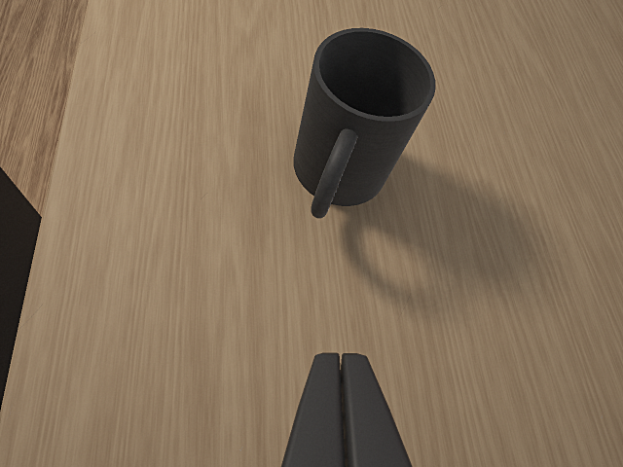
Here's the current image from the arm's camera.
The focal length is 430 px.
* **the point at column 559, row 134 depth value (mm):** 367
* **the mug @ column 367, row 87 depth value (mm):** 289
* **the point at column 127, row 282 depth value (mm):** 254
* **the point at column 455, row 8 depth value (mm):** 422
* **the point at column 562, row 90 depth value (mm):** 393
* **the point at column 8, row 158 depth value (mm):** 1199
